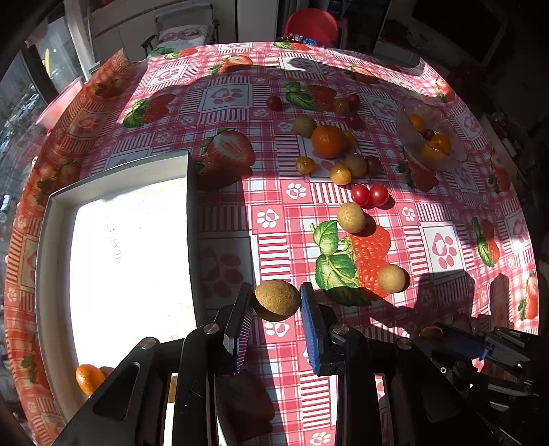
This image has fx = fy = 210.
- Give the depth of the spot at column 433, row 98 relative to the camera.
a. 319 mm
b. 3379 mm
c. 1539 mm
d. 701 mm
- a
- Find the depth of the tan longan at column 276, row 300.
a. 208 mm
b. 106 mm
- b
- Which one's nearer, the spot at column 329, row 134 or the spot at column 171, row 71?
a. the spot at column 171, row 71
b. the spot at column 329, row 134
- b
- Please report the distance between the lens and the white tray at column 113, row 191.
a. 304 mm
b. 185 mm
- b
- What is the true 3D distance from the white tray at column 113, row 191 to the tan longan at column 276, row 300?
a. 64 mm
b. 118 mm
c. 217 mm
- c
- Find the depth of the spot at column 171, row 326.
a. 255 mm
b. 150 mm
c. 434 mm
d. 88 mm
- b
